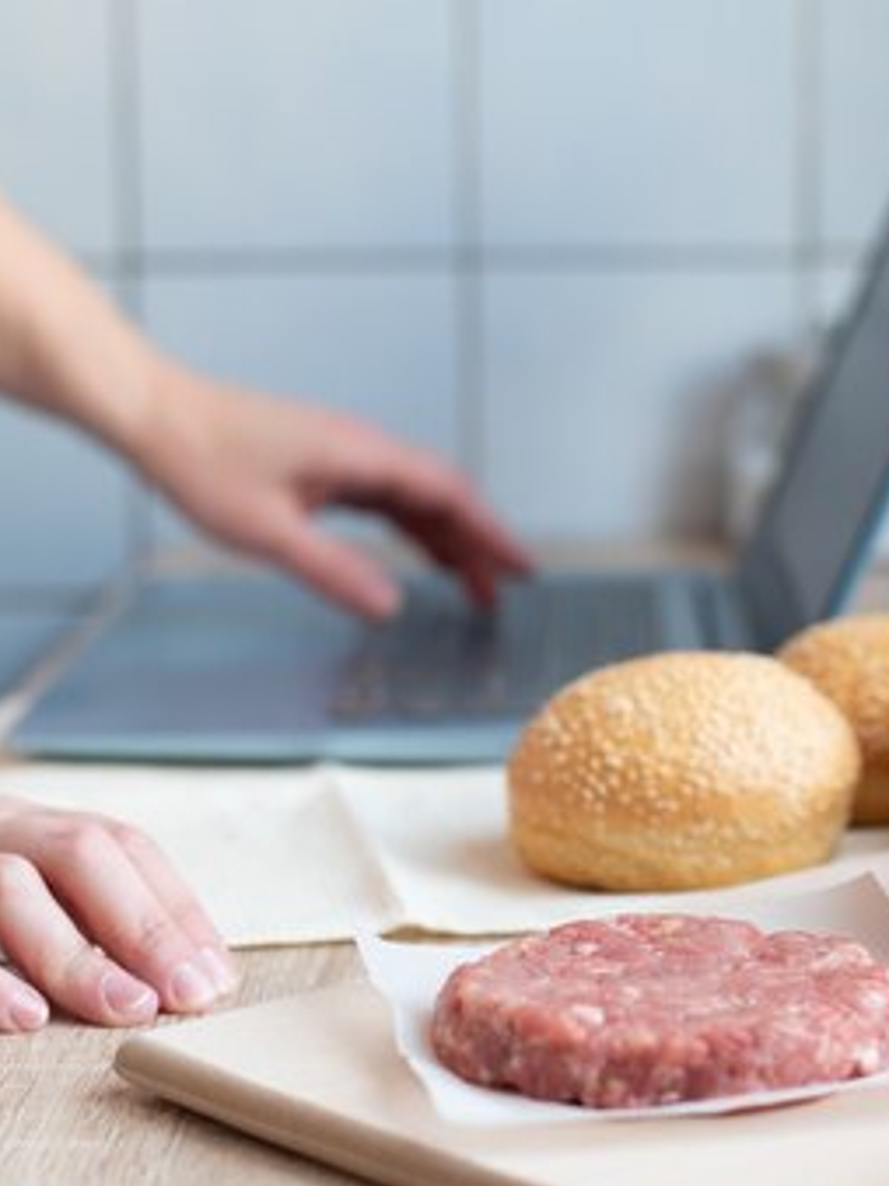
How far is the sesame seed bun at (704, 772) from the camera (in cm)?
98.2
